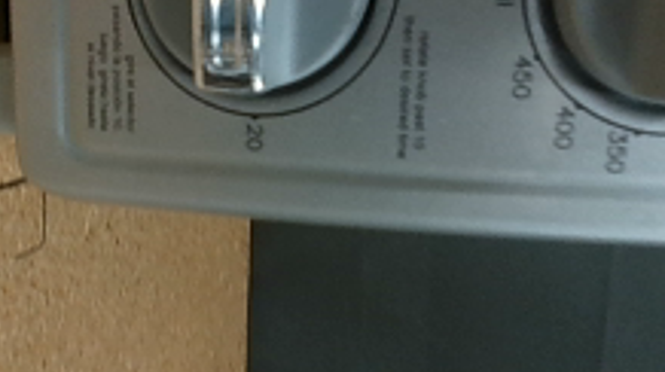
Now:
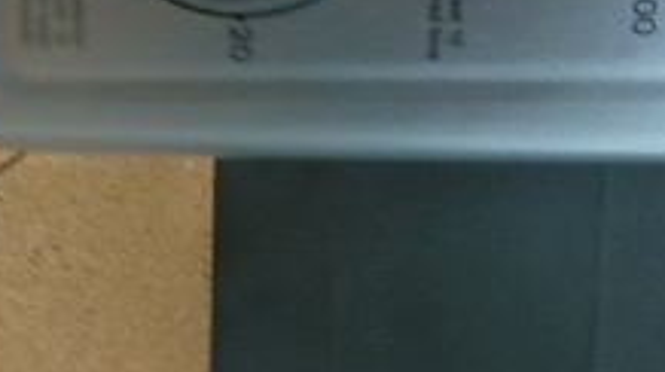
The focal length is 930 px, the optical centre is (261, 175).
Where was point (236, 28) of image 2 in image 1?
[251, 125]
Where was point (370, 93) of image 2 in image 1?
[351, 180]
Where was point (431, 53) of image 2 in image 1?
[400, 153]
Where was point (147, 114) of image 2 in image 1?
[181, 186]
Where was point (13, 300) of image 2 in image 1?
[72, 276]
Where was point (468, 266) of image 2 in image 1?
[492, 248]
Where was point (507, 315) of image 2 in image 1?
[527, 295]
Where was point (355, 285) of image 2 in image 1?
[385, 260]
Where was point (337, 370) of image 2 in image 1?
[365, 337]
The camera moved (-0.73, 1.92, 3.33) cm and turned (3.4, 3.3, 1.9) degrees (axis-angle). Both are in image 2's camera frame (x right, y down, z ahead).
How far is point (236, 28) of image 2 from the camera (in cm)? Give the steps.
Match in image 1: (251, 125)
Lens distortion: small
With the camera's turn undone = (251, 125) rotated by (-3.4, -3.3, -1.9) degrees = (197, 181)
Parallax in y = 181 − 28 = 153 px
Pixels from centre = 181 − 175 = 6 px
Depth = (focal length × move down − pixels from centre × move ahead) / parallax = (930 × 1.92 − 6 × 3.33) / 153 = (1785.6 − 19.98) / 153 = 1765.62 / 153 = 11.5 cm
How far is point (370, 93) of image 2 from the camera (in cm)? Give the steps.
Match in image 1: (351, 180)
Lens distortion: small
With the camera's turn undone = (351, 180) rotated by (-3.4, -3.3, -1.9) degrees = (298, 233)
Parallax in y = 233 − 93 = 140 px
Pixels from centre = 233 − 175 = 58 px
Depth = (focal length × move down − pixels from centre × move ahead) / parallax = (930 × 1.92 − 58 × 3.33) / 140 = (1785.6 − 193.14) / 140 = 1592.46 / 140 = 11.4 cm
